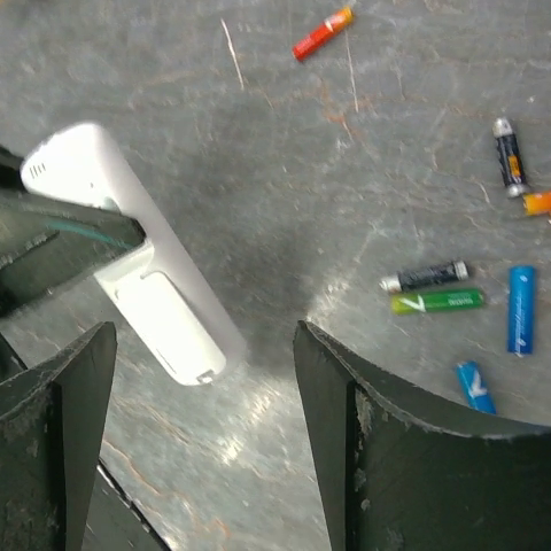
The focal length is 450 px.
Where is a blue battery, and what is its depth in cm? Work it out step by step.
Position in the image: (521, 309)
Edges: (519, 355), (523, 267)
Size in pixels = √((523 − 519)² + (355 − 267)²) = 88 px
Real size ≈ 4.3 cm
Depth = focal length × real size / size in pixels = 450 × 4.3 / 88 = 22.0 cm
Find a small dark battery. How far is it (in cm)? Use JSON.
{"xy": [507, 152], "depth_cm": 22.7}
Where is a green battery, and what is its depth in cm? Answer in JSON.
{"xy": [439, 301], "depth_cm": 23.2}
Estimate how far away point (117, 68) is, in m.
0.403
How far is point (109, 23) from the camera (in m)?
0.420
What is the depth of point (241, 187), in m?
0.315
